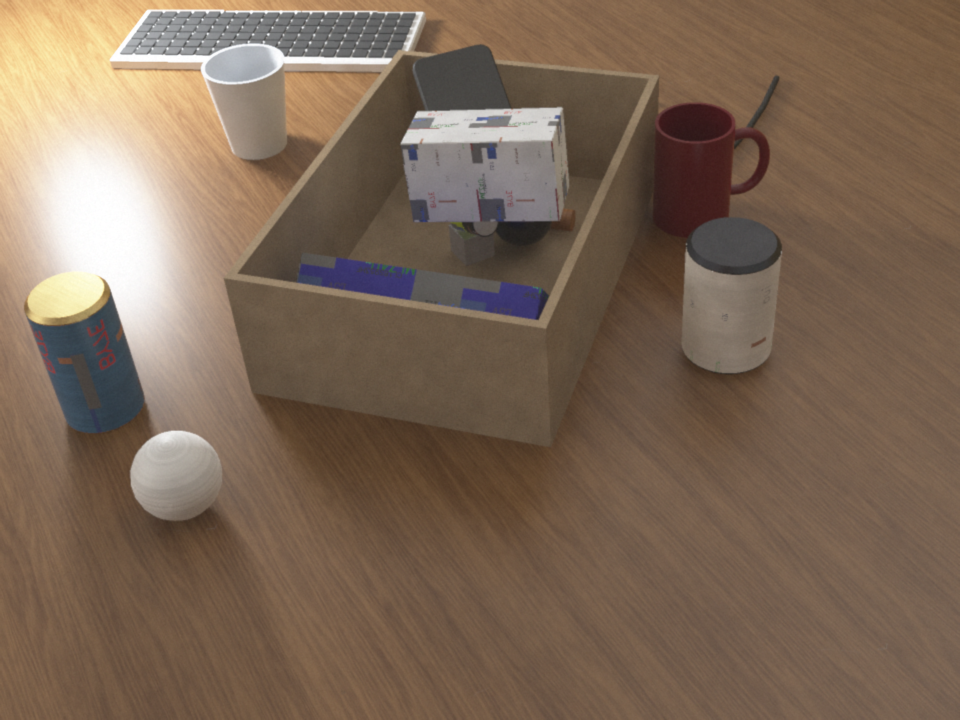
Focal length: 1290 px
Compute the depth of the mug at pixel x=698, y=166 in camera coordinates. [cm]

115

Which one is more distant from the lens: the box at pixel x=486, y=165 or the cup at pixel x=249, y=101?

cup

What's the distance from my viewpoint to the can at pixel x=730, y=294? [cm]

100

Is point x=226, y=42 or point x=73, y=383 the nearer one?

point x=73, y=383

